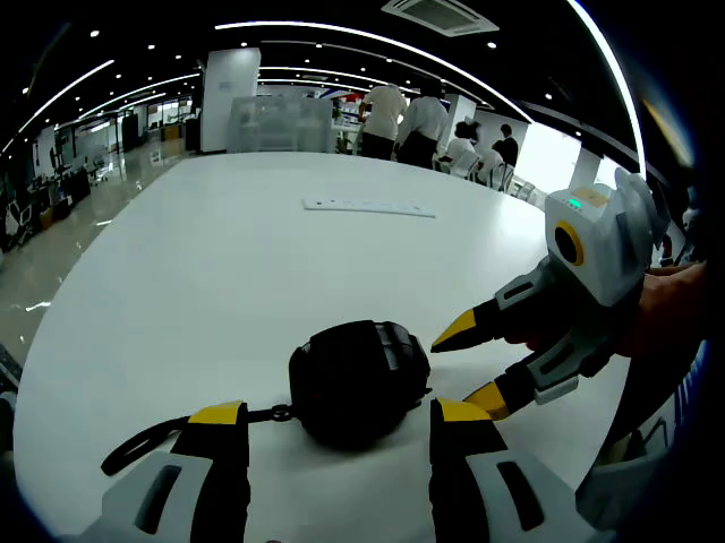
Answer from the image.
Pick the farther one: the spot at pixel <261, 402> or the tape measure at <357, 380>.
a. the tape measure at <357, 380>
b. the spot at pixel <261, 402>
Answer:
b. the spot at pixel <261, 402>
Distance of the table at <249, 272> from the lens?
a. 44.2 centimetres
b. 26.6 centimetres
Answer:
b. 26.6 centimetres
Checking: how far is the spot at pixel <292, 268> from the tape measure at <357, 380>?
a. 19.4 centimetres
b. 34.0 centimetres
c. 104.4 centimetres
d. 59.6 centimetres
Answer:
a. 19.4 centimetres
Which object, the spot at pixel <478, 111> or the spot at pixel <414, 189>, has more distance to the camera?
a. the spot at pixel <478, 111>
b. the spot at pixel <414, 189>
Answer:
a. the spot at pixel <478, 111>
